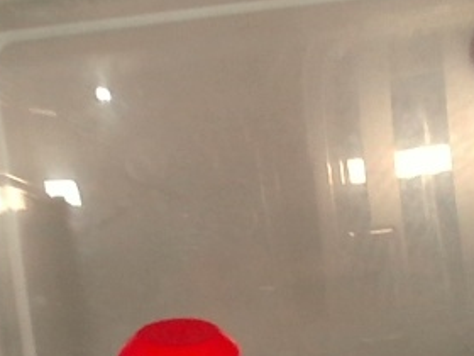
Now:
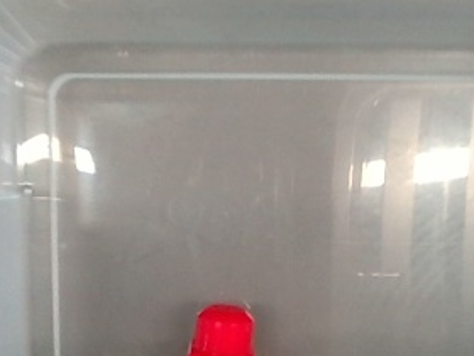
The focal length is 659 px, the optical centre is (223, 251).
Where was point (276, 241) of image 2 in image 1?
[249, 186]
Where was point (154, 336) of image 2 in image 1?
[130, 306]
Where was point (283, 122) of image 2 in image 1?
[239, 57]
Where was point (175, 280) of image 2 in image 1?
[145, 242]
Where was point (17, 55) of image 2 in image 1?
out of view
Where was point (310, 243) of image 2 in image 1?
[286, 183]
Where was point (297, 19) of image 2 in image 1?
out of view
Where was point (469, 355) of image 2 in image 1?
out of view
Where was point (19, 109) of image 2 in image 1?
out of view
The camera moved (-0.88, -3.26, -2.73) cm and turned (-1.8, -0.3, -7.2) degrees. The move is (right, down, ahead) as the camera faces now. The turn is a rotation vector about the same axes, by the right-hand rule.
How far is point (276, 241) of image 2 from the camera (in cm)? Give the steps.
Same point in image 1: (249, 186)
Lens distortion: small
Corrected for the turn = (249, 186) rotated by (1.8, 0.3, 7.2) degrees = (262, 169)
Disparity in y = 169 - 241 = -72 px
Pixels from centre = 169 - 251 = -82 px
Depth = (focal length * move down - pixels from centre * move ahead) / disparity = (659 * (-3.26) - (-82) * (-2.73)) / (-72) = (-2148.34 - 223.86) / (-72) = -2372.2 / (-72) = 32.9 cm
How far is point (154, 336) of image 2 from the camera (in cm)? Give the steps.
Same point in image 1: (130, 306)
Lens distortion: small
Corrected for the turn = (130, 306) rotated by (1.8, 0.3, 7.2) degrees = (129, 273)
Disparity in y = 273 - 336 = -63 px
Pixels from centre = 273 - 251 = 22 px
Depth = (focal length * move down - pixels from centre * move ahead) / disparity = (659 * (-3.26) - 22 * (-2.73)) / (-63) = (-2148.34 - (-60.06)) / (-63) = -2088.28 / (-63) = 33.1 cm
